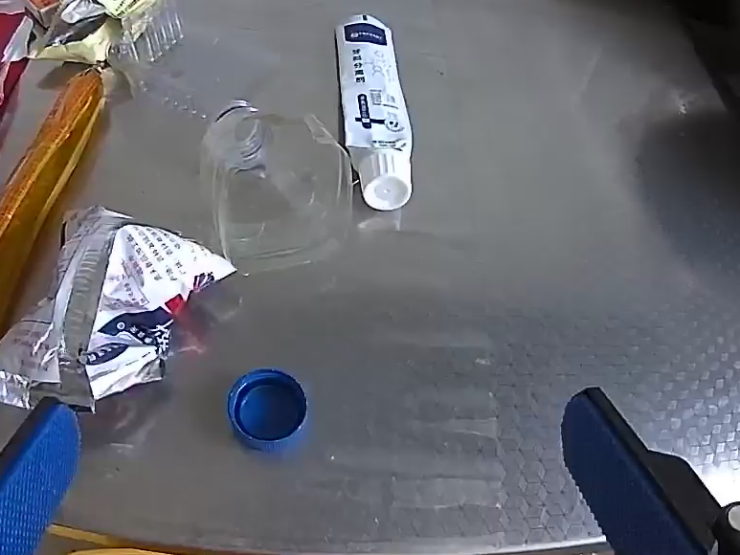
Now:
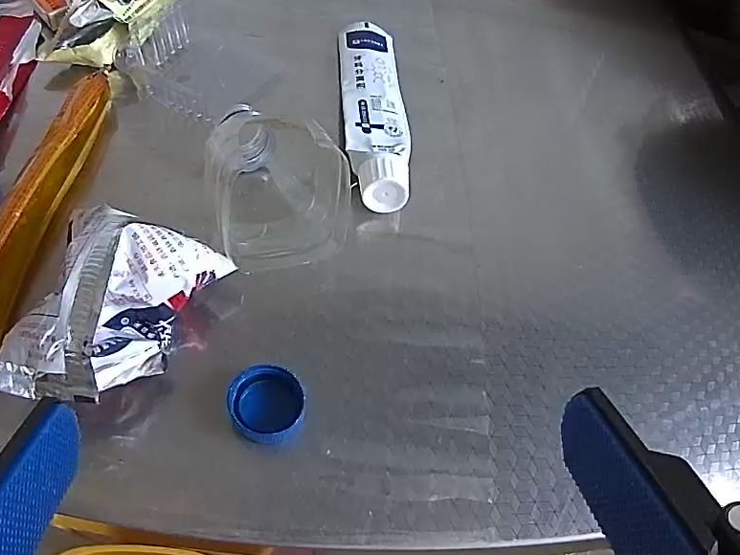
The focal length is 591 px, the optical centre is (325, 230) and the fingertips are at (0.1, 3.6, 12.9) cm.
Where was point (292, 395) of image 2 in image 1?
[294, 400]
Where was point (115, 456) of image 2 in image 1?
[112, 465]
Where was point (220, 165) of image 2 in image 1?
[217, 162]
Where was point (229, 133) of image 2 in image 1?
[225, 129]
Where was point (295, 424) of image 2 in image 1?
[297, 430]
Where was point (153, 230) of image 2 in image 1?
[149, 231]
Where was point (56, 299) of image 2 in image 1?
[50, 304]
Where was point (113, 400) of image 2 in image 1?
[109, 408]
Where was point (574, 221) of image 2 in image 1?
[577, 215]
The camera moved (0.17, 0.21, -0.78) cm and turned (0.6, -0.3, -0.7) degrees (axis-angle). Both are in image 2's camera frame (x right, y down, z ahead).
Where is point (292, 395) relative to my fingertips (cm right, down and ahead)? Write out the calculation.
In image 1: (294, 400)
Lens distortion: small
Corrected for the turn = (294, 400) rotated by (-0.6, 0.3, 0.7) degrees = (295, 406)
Shift in y = 406 - 395 = 11 px
Pixels from centre = 406 - 230 = 176 px
Depth = (focal length * move down - pixels from centre * move ahead) / shift = (591 * 0.21 - 176 * (-0.78)) / 11 = (124.11 - (-137.28)) / 11 = 261.39 / 11 = 23.8 cm
Right of the camera: about -1.3 cm
Down from the camera: about 6.8 cm
Offset = (right, down, depth) - fingertips = (-1.3, 6.8, 23.8) - (0.1, 3.6, 12.9) = (-1.4, 3.2, 10.9) cm
Between the fingers? no
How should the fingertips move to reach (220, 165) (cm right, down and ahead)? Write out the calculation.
In image 1: (217, 162)
Lens distortion: small
Corrected for the turn = (217, 162) rotated by (-0.6, 0.3, 0.7) degrees = (221, 167)
Shift in y = 167 - 165 = 2 px, too small to triangulate
Depth by eye: about 32.5 cm
Right of the camera = (x - centre x) * depth / focal length = (220 - 325) * 32.5 / 591 = -5.8 cm
Down from the camera = (y - centre y) * depth / focal length = (165 - 230) * 32.5 / 591 = -3.6 cm
Offset = (right, down, depth) - fingertips = (-5.8, -3.6, 32.5) - (0.1, 3.6, 12.9) = (-5.9, -7.2, 19.6) cm
Between the fingers? no
